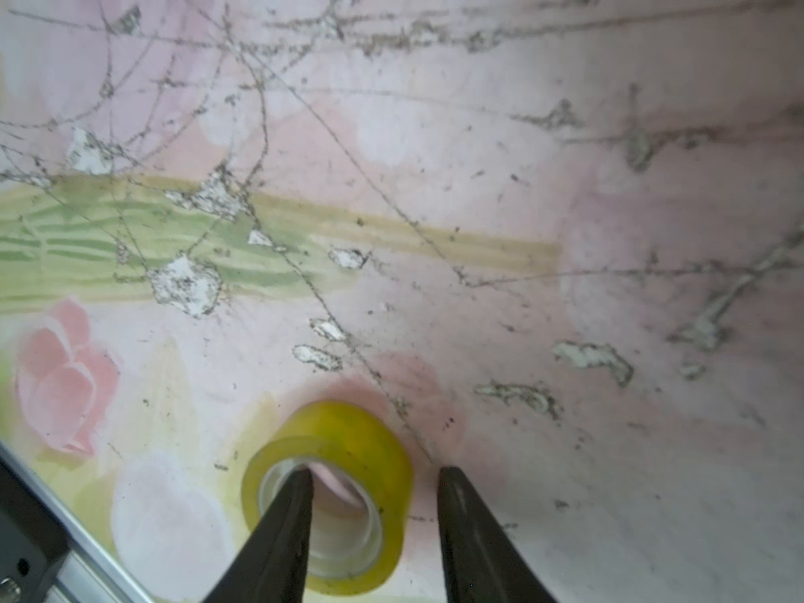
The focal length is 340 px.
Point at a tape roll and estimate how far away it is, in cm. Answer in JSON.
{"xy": [334, 438], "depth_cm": 9.0}
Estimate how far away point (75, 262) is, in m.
0.12
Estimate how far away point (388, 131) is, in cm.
8.5
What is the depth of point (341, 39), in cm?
8.4
